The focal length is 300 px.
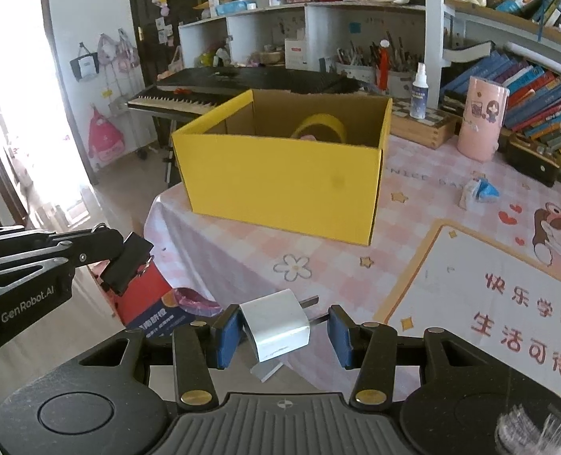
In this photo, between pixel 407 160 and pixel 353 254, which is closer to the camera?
pixel 353 254

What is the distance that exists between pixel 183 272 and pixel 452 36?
1.008 m

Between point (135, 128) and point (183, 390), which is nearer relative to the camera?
point (183, 390)

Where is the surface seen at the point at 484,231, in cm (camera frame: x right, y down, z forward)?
(28.0, 0.3, 33.7)

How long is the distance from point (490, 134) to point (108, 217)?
2.129 meters

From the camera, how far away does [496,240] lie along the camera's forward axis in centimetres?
32.2

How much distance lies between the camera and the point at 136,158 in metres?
2.489

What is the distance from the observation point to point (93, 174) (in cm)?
223.3

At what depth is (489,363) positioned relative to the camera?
0.192 feet

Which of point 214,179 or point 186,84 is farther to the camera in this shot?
point 186,84

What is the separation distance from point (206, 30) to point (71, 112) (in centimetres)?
146.9

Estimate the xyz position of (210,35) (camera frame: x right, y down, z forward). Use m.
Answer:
(-0.368, -1.012, 1.292)

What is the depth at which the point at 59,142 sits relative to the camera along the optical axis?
2.118m

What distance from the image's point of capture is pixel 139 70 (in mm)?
2124

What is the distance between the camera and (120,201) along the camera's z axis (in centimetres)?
197.0

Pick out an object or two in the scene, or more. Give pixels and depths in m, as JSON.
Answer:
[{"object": "tabletop", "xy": [254, 254], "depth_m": 0.336}, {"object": "printed mat", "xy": [493, 315], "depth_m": 0.240}, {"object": "white plug adapter", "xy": [278, 327], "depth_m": 0.126}, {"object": "small blue-and-white packet", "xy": [479, 191], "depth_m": 0.385}]

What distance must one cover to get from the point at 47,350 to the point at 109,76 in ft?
6.935

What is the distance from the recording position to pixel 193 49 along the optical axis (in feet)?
4.234
